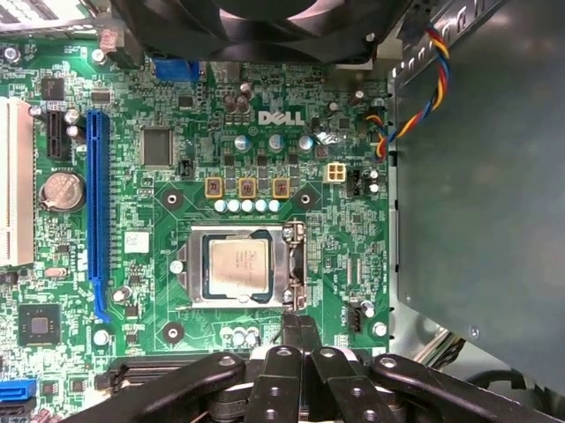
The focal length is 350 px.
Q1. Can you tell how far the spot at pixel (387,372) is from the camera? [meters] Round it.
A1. 0.10 m

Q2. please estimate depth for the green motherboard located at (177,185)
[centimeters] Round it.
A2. 20 cm

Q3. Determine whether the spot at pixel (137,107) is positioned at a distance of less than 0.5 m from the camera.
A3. yes

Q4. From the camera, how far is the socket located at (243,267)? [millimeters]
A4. 193 mm

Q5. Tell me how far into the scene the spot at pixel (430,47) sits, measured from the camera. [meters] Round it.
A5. 0.17 m

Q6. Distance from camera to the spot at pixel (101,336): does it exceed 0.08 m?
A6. yes

